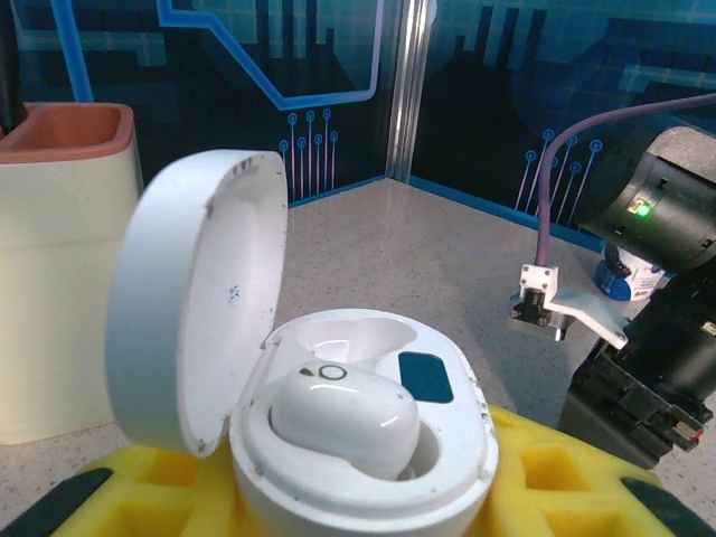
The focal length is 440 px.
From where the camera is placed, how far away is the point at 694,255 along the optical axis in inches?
8.74

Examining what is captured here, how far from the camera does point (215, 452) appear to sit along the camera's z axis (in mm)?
65

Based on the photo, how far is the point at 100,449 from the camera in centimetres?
30.0

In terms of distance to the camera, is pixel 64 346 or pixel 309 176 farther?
pixel 309 176

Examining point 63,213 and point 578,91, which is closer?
point 63,213

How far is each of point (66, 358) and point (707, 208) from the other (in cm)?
37.8

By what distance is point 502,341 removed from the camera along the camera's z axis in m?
0.43

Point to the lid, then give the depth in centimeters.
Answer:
(201, 302), 7.0 centimeters

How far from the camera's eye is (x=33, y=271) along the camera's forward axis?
24.1 centimetres

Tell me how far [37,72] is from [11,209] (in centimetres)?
28.4

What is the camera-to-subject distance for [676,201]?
0.707 ft

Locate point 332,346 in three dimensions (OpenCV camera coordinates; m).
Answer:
(-0.005, 0.016, 0.091)

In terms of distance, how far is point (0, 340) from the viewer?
256 mm

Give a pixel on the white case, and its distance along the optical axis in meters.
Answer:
[358,470], 0.054 meters

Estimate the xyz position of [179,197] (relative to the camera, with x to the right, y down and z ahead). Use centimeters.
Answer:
(-1.9, -0.8, 4.7)

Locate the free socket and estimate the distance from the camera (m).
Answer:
[425,377], 0.074 m

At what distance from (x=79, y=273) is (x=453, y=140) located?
2.266 ft

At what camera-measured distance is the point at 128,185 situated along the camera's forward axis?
9.67 inches

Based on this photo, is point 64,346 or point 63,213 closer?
point 63,213

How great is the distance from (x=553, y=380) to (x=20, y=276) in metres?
0.41
